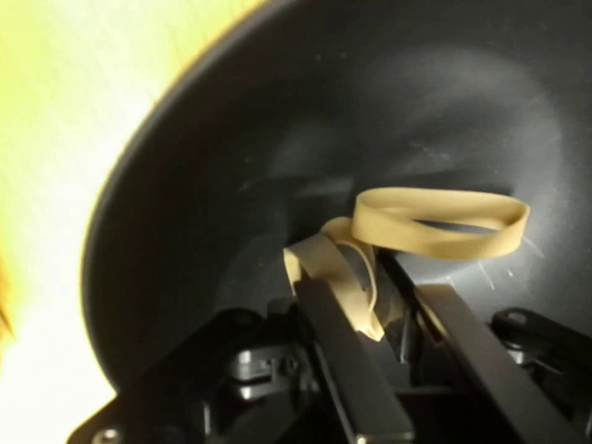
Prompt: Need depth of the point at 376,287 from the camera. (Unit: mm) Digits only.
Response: 167

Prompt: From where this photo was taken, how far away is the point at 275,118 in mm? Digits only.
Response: 133

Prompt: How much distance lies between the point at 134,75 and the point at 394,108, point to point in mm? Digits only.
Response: 77

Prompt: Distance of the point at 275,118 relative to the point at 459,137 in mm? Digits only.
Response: 60

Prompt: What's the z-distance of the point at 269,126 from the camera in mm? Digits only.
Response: 134

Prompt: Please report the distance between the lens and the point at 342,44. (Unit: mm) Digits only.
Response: 123

